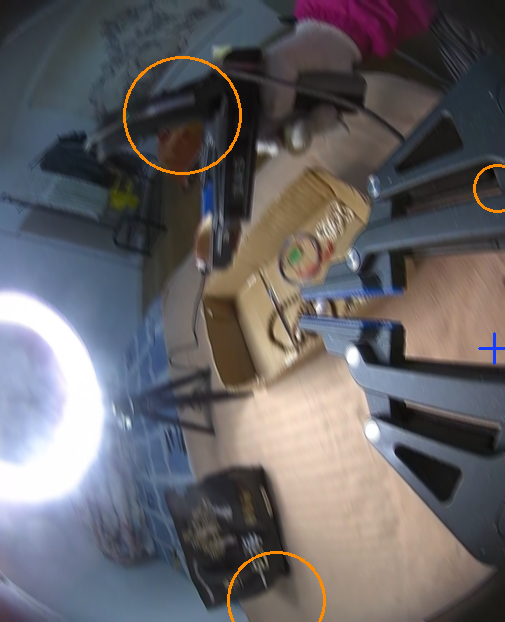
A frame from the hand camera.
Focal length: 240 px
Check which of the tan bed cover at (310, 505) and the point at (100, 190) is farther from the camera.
the point at (100, 190)
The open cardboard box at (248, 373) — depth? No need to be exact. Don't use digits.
thirty-three centimetres
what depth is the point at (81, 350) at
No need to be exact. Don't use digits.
twenty-six centimetres
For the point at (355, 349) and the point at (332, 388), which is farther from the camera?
the point at (332, 388)
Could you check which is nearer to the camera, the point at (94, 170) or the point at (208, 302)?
the point at (208, 302)
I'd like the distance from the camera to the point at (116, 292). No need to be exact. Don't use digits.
one hundred eighty centimetres
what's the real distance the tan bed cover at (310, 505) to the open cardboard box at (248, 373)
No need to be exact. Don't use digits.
twenty-one centimetres
